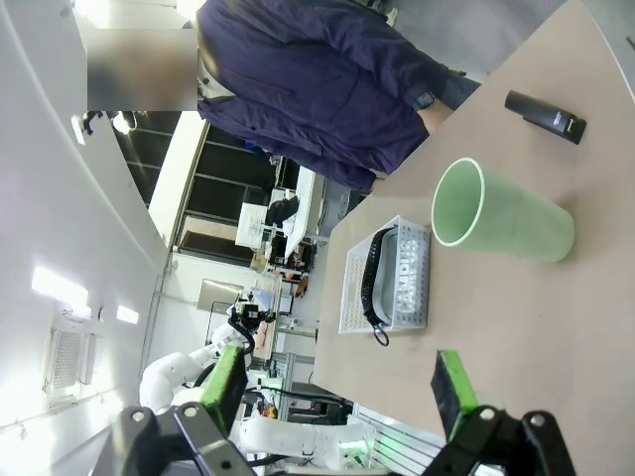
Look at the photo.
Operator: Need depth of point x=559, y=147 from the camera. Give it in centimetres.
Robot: 37.3 cm
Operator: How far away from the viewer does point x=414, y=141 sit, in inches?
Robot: 33.3 in
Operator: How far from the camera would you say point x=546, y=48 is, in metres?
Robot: 0.382 m
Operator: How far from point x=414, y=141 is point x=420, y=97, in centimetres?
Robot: 15.6 cm
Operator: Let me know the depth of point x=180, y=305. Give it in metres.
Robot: 5.778 m
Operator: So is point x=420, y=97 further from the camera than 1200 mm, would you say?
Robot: no
